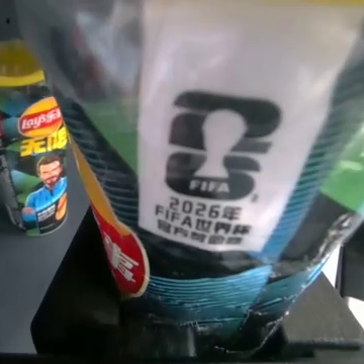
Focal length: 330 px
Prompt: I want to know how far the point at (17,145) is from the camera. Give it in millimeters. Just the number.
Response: 257

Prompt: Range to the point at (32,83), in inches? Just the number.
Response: 9.0

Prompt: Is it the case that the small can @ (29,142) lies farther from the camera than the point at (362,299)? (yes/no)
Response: No.

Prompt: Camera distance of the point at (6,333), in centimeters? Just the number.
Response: 28.9

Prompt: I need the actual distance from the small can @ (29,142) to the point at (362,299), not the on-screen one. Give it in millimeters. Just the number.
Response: 479

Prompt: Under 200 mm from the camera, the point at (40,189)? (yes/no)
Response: No.

